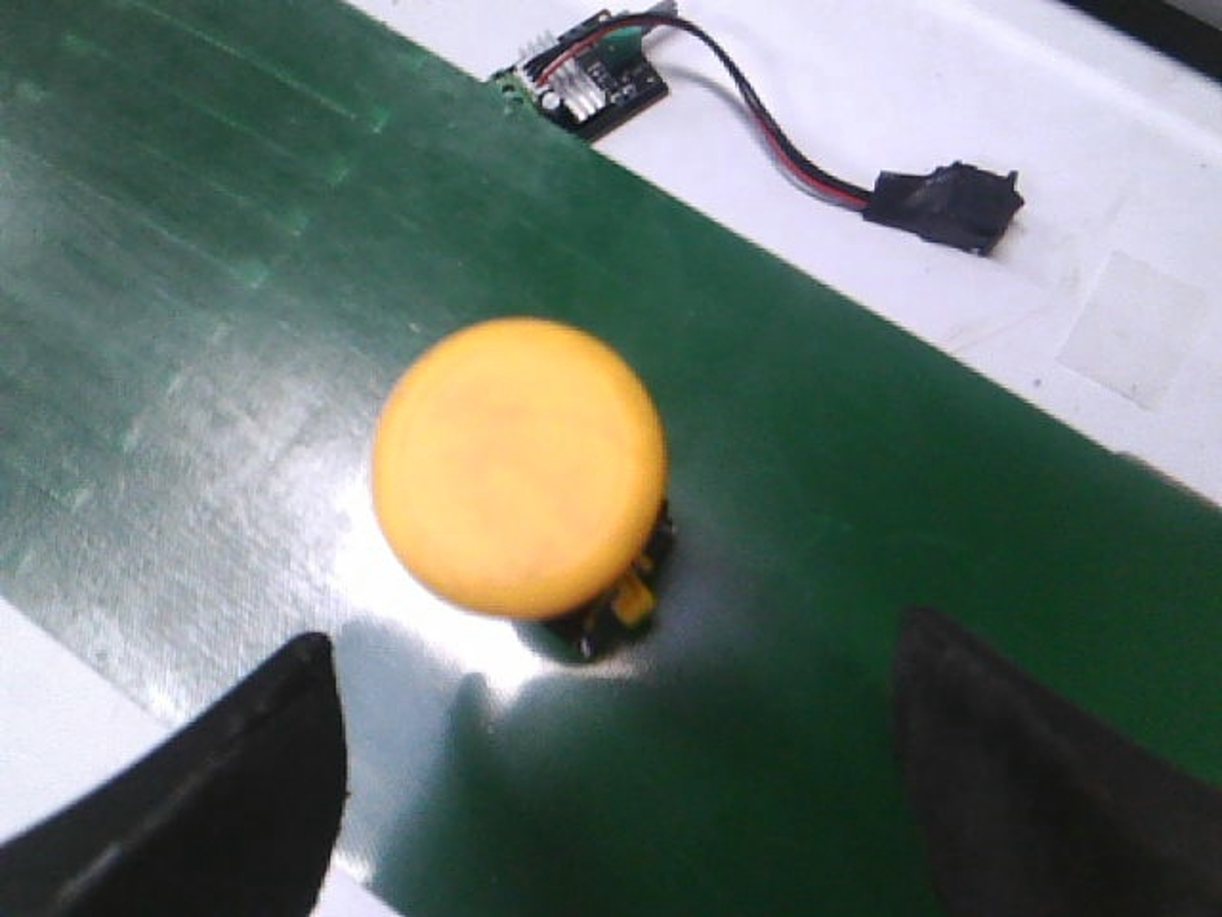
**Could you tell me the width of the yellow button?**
About 1.6 inches across.

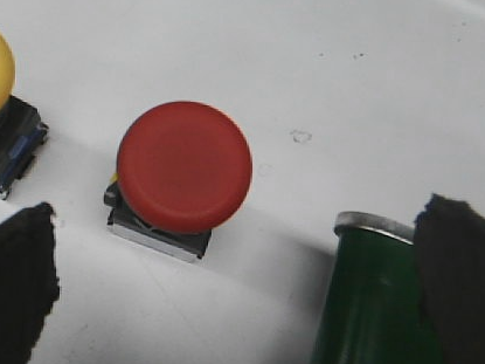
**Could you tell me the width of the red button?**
About 1.5 inches across.

